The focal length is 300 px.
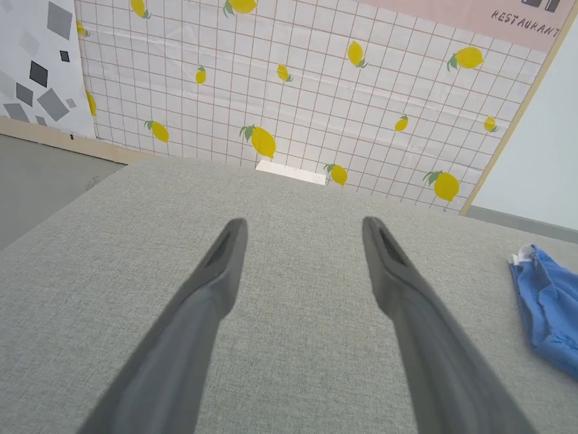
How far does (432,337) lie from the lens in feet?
0.241

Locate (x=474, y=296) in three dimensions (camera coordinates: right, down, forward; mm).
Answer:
(180, 77, 285)

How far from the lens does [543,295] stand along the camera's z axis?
0.273 meters

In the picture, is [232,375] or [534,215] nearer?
[232,375]

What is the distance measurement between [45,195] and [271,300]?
3.230 ft

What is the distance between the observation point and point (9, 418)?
15.6 cm

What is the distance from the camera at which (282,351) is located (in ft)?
0.693

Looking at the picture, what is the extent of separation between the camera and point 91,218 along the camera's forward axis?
0.305 metres

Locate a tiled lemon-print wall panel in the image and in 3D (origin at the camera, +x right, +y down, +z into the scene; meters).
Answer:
(300, 91), at (0.031, -0.356, 0.823)

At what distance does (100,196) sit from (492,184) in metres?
1.214

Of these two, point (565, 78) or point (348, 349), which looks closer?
point (348, 349)

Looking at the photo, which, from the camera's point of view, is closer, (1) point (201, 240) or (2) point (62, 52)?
(1) point (201, 240)

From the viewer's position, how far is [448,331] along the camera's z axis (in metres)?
0.073

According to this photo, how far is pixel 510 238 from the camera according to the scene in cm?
40.4

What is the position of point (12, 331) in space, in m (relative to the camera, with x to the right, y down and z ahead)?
(-0.186, 0.078, 0.195)

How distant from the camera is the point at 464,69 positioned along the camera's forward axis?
734mm

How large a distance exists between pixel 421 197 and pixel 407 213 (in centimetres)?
59.5

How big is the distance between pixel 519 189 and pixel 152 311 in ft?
4.214
